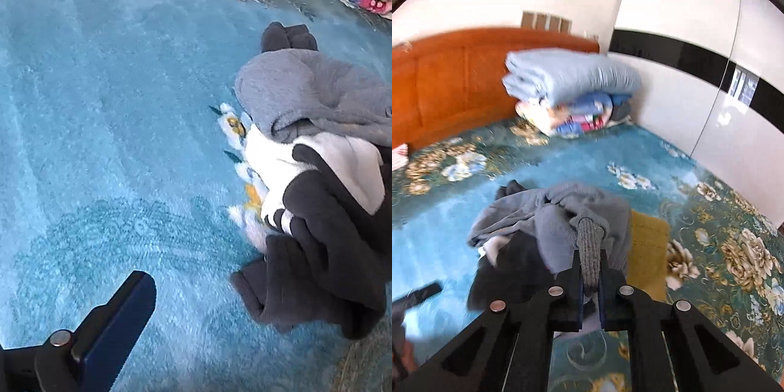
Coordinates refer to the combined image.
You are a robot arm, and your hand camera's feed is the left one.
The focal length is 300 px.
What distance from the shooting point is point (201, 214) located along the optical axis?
0.254 metres

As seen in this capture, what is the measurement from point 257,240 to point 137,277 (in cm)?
17.2

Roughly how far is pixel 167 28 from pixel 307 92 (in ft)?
0.628

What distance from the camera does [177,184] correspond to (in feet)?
0.834

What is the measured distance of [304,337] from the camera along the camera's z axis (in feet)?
0.781

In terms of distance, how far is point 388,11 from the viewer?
77.7cm

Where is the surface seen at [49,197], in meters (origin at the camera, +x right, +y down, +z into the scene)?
(-0.110, 0.002, 0.204)

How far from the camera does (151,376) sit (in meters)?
0.183

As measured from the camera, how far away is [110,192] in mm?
227

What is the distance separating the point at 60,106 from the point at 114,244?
0.405 ft

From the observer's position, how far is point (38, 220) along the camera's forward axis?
19.5 cm

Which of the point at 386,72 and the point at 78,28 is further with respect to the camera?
the point at 386,72

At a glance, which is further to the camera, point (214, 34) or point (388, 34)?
point (388, 34)

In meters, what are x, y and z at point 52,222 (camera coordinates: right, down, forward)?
(-0.105, 0.019, 0.199)

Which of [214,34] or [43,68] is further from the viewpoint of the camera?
[214,34]

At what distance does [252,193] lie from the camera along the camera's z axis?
0.930 feet

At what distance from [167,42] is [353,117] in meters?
0.217
